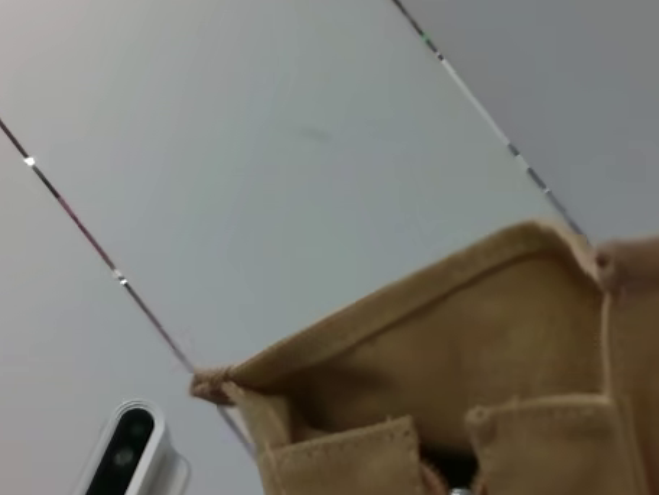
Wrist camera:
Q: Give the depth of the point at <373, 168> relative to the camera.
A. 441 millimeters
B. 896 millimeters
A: B
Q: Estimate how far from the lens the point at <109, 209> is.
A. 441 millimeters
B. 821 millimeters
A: B
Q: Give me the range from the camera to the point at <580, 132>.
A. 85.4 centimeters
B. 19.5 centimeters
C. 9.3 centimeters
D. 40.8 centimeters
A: A
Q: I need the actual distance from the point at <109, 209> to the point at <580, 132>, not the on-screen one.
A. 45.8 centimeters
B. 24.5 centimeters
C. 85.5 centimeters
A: A
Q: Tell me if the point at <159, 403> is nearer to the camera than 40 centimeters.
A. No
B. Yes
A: A
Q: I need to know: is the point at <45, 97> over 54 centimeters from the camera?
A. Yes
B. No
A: A
